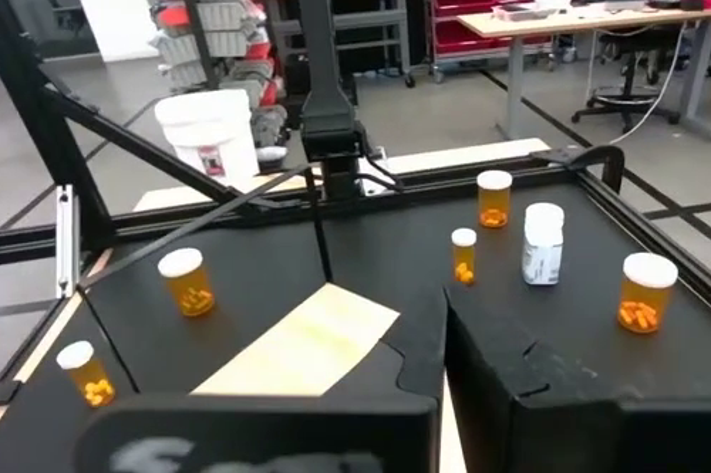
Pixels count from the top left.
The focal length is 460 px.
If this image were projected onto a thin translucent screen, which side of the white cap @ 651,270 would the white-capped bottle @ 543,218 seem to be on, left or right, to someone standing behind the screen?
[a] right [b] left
a
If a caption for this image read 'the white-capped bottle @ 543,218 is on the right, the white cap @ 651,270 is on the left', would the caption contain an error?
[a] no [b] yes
b
